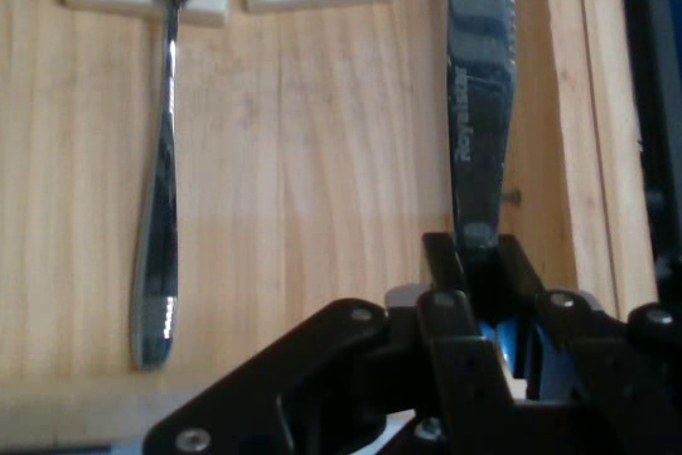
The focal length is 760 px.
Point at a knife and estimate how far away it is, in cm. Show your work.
Location: (480, 77)
Edges: (448, 71), (514, 71)
Apparent size = 514 − 448 = 66 px
Physical size ≈ 1.4 cm
Depth = focal length × physical size / apparent size = 760 × 1.4 / 66 = 16.1 cm
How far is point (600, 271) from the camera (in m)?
0.309
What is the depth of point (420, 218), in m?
0.372
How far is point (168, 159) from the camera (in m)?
0.347
